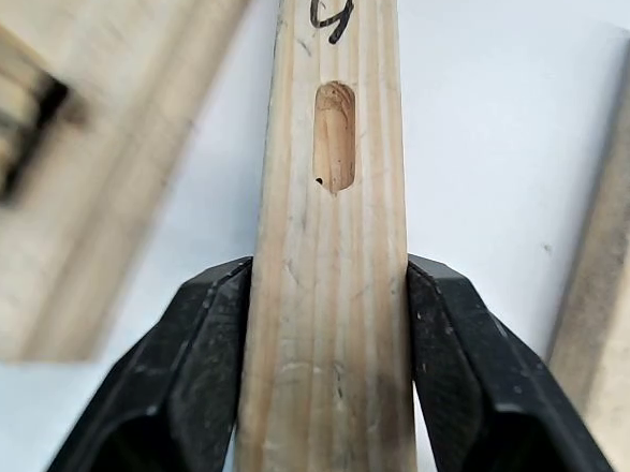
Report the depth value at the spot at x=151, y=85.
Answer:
109 millimetres
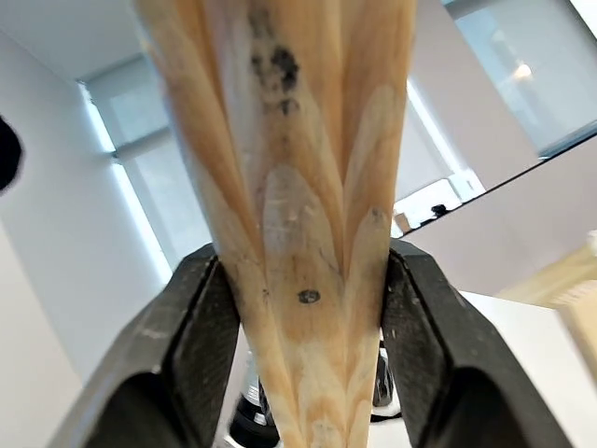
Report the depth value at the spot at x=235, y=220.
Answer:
63 millimetres
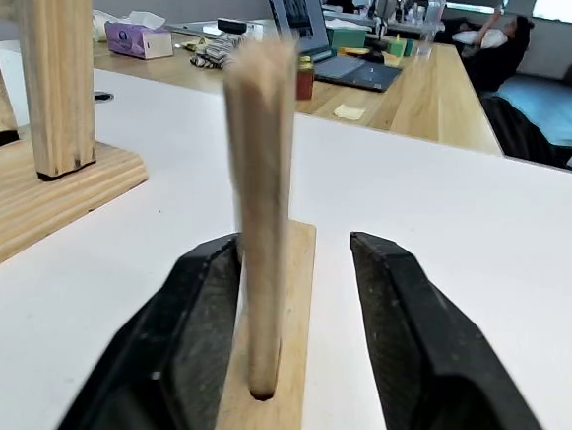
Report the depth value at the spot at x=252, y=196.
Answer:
68 millimetres
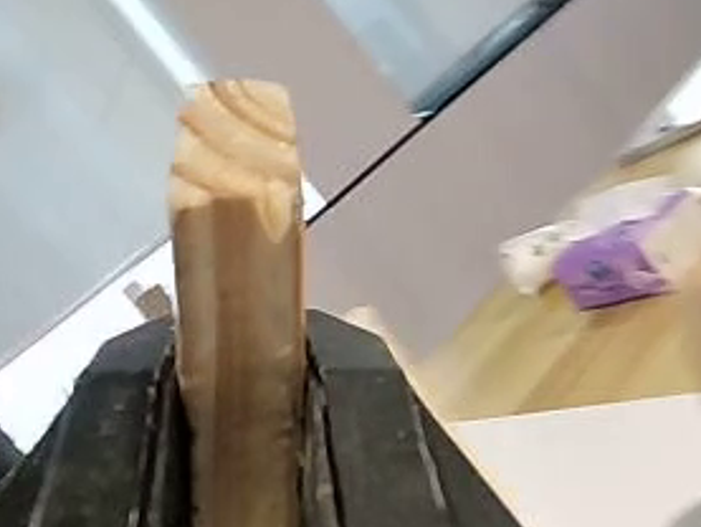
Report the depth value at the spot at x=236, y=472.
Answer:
80 millimetres
